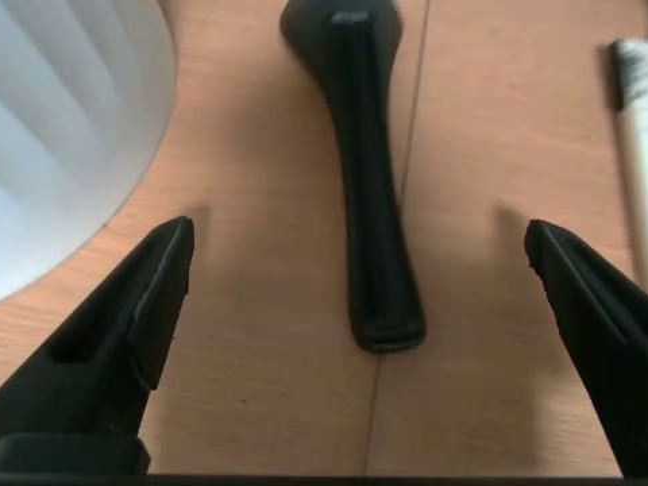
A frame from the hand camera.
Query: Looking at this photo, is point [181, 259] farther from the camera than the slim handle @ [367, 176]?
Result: no
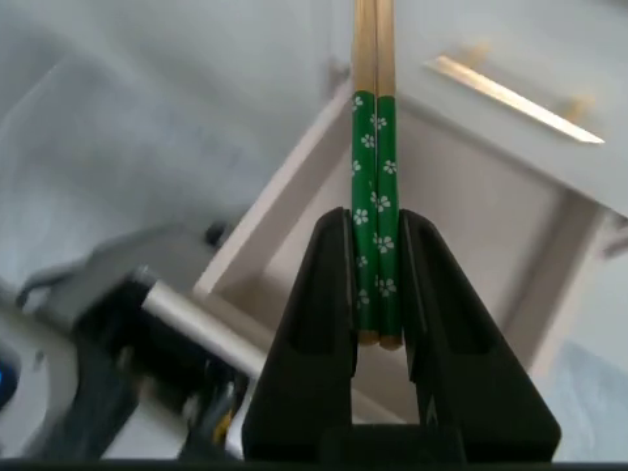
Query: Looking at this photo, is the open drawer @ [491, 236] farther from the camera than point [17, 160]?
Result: no
